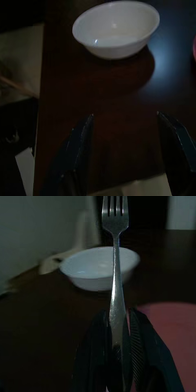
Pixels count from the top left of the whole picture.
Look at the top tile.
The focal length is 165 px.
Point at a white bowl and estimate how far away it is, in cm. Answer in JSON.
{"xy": [117, 28], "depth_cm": 34.1}
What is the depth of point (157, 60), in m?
0.281
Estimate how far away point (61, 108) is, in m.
0.254
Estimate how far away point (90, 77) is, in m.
0.284
